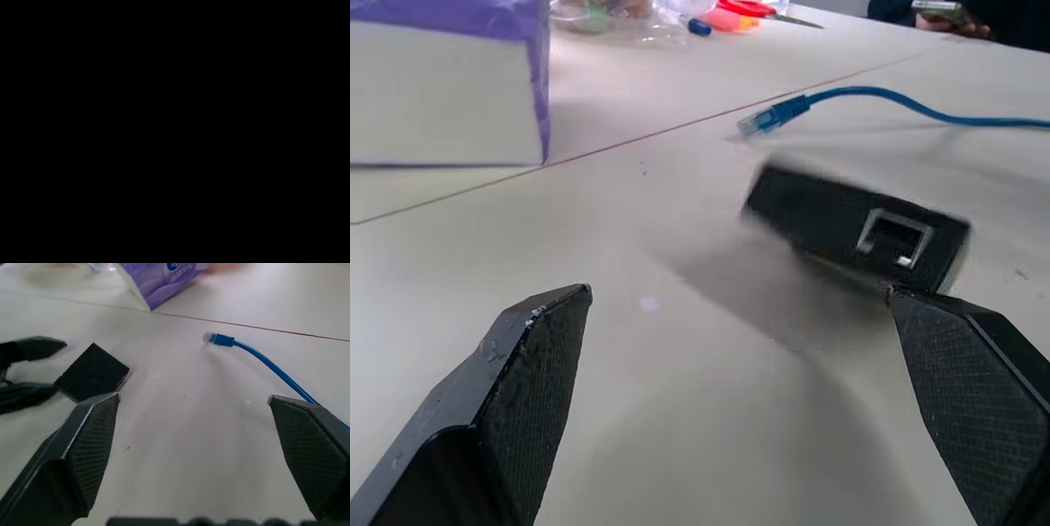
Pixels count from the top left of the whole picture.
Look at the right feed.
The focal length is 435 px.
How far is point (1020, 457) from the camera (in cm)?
6.0
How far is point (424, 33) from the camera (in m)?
0.14
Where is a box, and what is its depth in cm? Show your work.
Pixel: (848, 225)
Edge pixels: (746, 198), (957, 261)
Apparent span = sqrt((957 - 746)^2 + (261 - 198)^2) = 220 px
Actual span ≈ 5.3 cm
Distance = focal length * actual span / apparent span = 435 * 5.3 / 220 = 10.5 cm
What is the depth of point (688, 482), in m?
0.08
